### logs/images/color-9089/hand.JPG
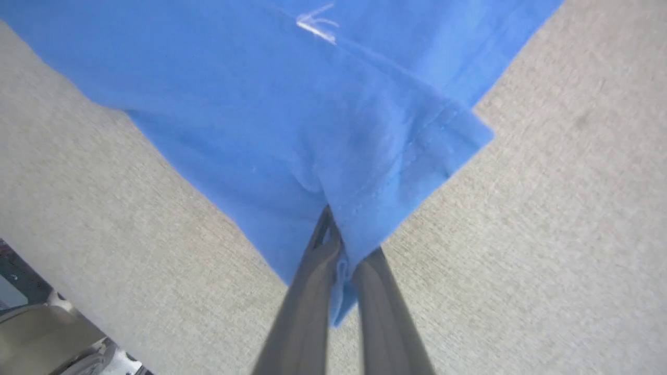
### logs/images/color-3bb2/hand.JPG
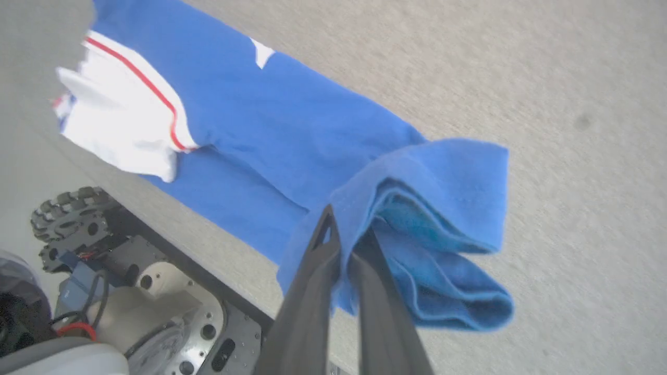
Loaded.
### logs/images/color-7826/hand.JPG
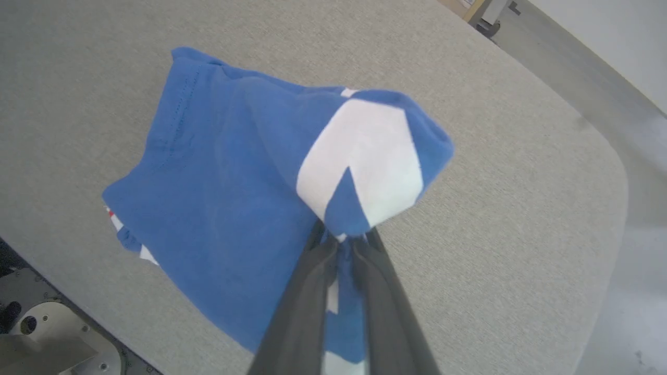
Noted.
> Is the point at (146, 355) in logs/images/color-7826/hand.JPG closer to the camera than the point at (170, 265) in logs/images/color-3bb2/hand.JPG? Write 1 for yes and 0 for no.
1
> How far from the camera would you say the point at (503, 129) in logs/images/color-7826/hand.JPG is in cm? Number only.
28
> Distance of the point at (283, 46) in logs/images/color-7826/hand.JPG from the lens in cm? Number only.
25
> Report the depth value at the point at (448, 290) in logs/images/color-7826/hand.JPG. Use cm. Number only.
23
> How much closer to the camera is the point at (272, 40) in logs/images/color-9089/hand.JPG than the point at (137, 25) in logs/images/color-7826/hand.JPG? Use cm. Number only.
10
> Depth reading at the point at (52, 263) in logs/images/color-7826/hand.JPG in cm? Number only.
21
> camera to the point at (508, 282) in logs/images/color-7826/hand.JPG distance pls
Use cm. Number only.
25
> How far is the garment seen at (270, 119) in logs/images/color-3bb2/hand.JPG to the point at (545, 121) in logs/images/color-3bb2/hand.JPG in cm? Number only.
21
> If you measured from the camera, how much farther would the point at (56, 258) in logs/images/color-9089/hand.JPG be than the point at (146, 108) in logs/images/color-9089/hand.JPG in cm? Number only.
2
